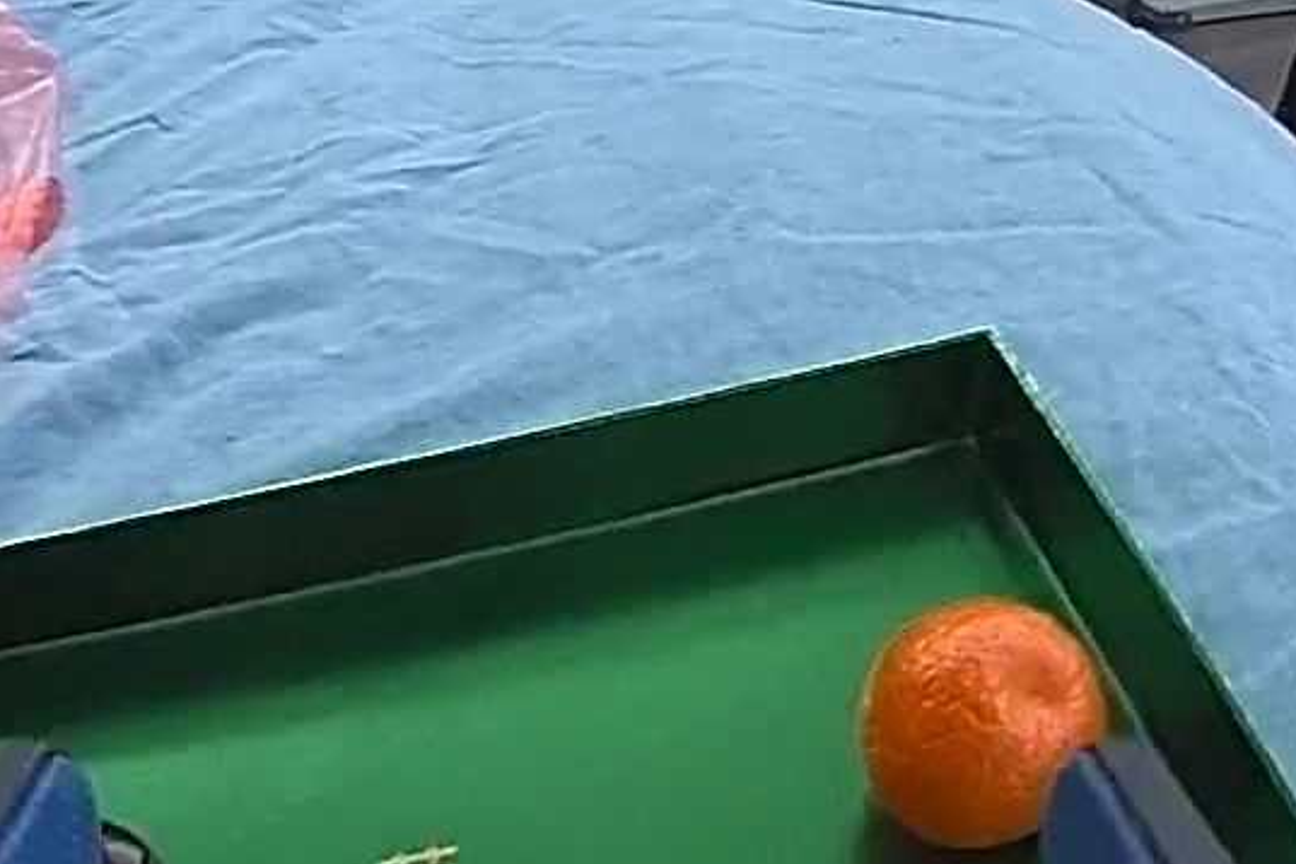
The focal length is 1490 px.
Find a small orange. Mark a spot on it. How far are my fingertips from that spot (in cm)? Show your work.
Where the fingertips would meet: pixel (579, 770), depth ≈ 12.9 cm
Small orange: pixel (981, 696), depth ≈ 24.5 cm
Forward = object depth − fingertip depth = 24.5 − 12.9 = 11.6 cm
Right of the fingertips ≈ 7.0 cm
Down from the fingertips ≈ 2.1 cm
Distance = √(forward² + right² + down²) = √(11.6² + 7.0² + 2.1²) = 13.7 cm
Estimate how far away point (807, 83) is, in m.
0.481
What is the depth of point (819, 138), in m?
0.453
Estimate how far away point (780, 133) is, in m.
0.457
